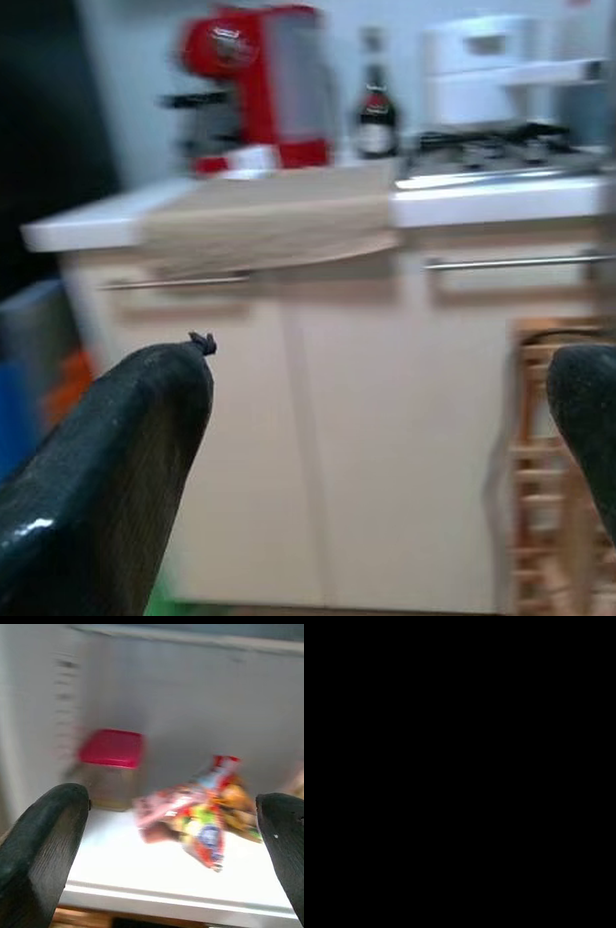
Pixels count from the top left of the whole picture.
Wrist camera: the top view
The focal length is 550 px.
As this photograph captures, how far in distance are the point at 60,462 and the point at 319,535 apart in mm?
870

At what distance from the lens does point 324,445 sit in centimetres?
79.2

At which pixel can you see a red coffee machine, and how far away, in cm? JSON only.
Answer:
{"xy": [243, 80], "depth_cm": 93.9}

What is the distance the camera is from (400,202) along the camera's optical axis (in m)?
0.632

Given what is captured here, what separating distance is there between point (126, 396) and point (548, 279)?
646 mm

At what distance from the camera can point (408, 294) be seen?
680 millimetres

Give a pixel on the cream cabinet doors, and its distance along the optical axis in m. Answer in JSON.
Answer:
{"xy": [350, 428], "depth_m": 0.773}

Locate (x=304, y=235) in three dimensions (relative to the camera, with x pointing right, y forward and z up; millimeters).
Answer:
(-4, 645, 86)

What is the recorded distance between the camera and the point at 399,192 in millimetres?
659

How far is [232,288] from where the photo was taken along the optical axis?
2.376 feet

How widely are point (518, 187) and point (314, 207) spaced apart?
0.237 m

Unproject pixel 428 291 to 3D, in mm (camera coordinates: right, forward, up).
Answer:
(151, 673, 21)

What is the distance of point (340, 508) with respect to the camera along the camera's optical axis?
2.729 ft

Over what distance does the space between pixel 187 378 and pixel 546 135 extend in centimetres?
90.1

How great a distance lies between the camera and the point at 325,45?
1090 millimetres

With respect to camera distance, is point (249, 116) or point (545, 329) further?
point (249, 116)

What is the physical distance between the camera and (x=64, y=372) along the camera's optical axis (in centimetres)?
80.5

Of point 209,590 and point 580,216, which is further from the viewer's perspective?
point 209,590
